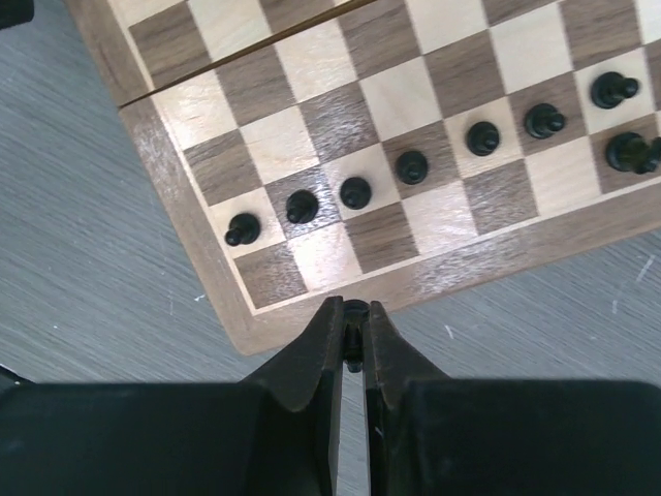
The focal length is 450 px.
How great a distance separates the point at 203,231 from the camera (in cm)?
23.4

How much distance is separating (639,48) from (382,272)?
15.4 centimetres

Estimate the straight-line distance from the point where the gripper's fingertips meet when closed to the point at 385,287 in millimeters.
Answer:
85

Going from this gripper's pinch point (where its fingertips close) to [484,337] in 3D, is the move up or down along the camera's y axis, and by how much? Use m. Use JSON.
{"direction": "down", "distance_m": 0.033}

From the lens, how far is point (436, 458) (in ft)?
0.097

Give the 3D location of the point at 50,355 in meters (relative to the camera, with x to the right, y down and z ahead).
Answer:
(-0.180, 0.070, 0.298)

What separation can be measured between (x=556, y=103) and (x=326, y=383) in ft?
0.594

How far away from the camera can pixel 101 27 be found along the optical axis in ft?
0.699

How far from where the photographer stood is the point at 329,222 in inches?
8.85

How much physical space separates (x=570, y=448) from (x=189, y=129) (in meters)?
0.220

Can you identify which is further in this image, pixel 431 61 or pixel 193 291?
pixel 193 291

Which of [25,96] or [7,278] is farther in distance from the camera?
[7,278]

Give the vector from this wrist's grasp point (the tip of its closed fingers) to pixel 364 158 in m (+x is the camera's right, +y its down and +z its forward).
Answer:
(0.009, -0.063, 0.065)

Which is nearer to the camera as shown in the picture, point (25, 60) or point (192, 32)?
point (192, 32)

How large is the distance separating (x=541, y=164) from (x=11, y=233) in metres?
0.300

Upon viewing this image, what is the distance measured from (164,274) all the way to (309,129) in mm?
128

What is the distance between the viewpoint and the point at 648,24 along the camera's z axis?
0.184 m

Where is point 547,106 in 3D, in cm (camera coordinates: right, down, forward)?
(9.7, -6.3, 19.4)

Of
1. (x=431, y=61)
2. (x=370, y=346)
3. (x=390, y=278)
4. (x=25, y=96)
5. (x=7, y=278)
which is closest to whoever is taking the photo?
(x=370, y=346)

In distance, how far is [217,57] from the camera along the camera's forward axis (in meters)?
0.210

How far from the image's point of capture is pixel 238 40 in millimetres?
206

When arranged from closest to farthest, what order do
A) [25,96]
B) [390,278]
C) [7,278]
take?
[390,278]
[25,96]
[7,278]

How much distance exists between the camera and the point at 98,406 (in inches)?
1.33

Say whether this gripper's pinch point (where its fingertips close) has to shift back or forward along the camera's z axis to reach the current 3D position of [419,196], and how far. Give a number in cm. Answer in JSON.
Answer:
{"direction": "forward", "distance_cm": 6.7}

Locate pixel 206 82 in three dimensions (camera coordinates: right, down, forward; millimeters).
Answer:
(-58, -77, 213)

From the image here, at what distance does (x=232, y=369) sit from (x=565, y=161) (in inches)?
8.78

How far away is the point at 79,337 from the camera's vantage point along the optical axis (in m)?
0.291
